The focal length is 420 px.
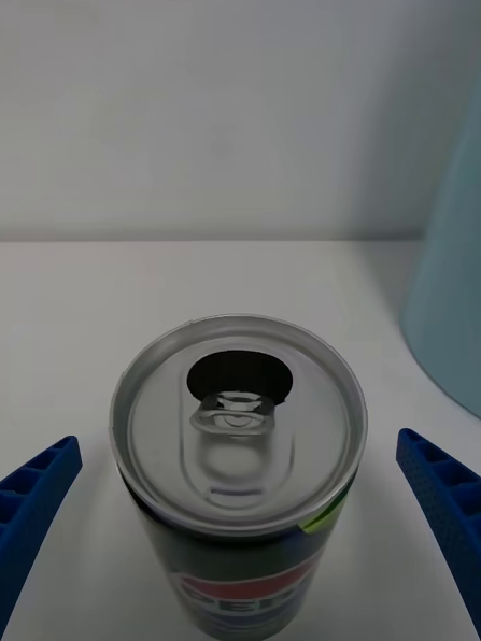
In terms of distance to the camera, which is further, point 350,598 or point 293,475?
point 350,598

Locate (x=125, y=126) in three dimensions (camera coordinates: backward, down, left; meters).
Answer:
(-0.269, -0.123, 0.073)

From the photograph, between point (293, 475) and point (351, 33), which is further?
point (351, 33)

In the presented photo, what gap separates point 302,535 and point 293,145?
0.815 feet

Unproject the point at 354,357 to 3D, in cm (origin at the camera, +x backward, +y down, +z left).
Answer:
(-23.3, 2.1, -6.3)

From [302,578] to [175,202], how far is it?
0.258 meters

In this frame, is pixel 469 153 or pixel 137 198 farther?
pixel 137 198

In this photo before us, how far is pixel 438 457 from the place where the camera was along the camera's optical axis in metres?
0.130

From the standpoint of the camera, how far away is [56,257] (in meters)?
0.307

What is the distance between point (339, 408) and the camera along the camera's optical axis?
89mm

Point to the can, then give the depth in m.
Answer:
(239, 474), 0.078 m

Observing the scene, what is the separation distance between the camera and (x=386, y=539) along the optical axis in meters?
0.163

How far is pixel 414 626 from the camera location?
0.141 meters

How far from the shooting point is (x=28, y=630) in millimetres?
141

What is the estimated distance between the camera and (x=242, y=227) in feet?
1.037

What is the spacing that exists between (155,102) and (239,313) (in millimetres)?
138

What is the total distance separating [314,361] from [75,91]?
0.245 m

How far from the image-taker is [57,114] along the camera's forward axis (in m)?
0.266
